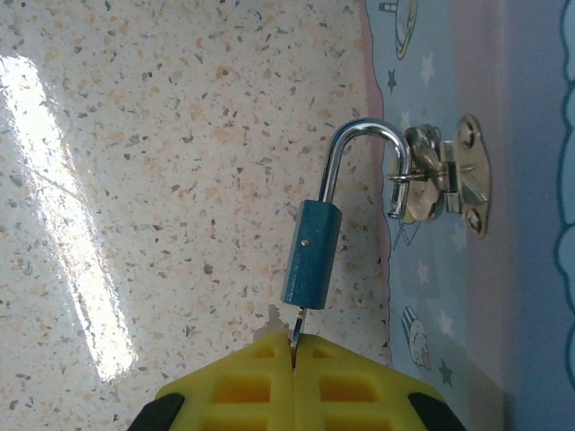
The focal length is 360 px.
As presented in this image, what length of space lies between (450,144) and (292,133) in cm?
6.2

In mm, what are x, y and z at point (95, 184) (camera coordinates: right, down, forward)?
(-65, -11, 123)

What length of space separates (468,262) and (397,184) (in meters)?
0.025

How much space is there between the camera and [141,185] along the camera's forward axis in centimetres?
12.4

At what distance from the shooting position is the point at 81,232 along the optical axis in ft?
0.409

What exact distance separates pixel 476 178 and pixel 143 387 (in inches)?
5.18

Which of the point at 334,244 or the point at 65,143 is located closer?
the point at 334,244

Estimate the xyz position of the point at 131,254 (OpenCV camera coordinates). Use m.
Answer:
(-0.055, 0.014, 0.127)

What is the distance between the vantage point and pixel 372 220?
13.2 centimetres

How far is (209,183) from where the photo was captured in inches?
4.96

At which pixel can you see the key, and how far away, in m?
(299, 326), 0.086 m

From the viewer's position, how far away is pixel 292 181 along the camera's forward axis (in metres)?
0.128

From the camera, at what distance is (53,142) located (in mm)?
121

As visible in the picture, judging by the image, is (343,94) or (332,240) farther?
(343,94)

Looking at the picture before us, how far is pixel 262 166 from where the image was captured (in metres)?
0.127

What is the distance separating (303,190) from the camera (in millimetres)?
129

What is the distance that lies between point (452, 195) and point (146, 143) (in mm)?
97
